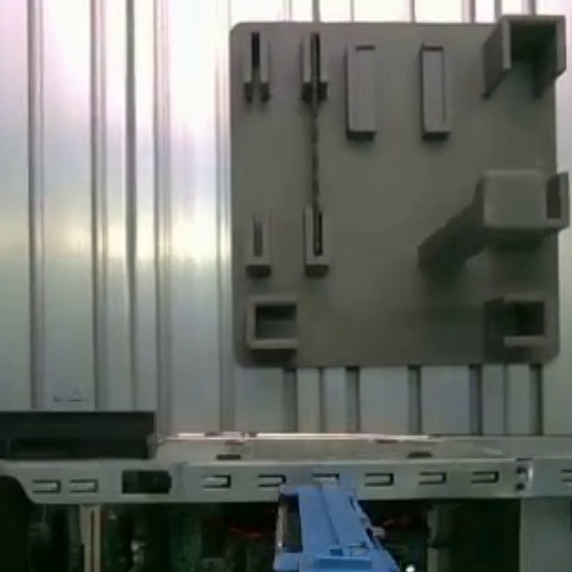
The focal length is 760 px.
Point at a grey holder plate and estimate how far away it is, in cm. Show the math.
Location: (400, 194)
Edge pixels: (396, 25), (402, 364)
Size in pixels = sqrt((402 - 396)^2 + (364 - 25)^2) = 339 px
Physical size: about 21.6 cm
Depth = focal length * physical size / size in pixels = 760 * 21.6 / 339 = 48.4 cm
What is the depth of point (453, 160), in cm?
47.7
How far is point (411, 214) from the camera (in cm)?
47.7
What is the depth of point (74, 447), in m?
0.322
